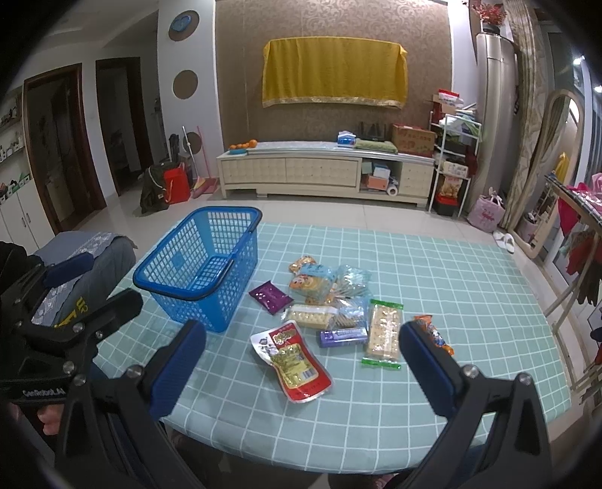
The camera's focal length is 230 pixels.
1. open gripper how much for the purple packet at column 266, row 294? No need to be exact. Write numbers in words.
forty-five millimetres
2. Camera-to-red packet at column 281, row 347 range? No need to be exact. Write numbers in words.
three hundred forty-seven millimetres
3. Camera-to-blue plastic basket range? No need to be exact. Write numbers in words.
four hundred ninety millimetres
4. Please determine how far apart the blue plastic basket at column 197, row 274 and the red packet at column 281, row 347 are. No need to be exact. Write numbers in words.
two hundred seventy-one millimetres
